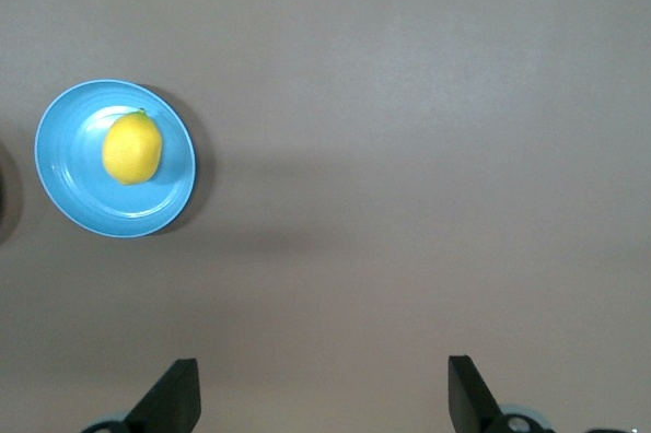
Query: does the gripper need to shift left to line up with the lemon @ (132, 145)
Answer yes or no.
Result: Yes.
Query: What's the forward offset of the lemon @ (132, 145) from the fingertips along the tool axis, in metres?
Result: 0.335 metres.
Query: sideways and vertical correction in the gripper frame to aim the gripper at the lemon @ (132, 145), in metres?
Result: Left 0.238 metres / up 0.094 metres.
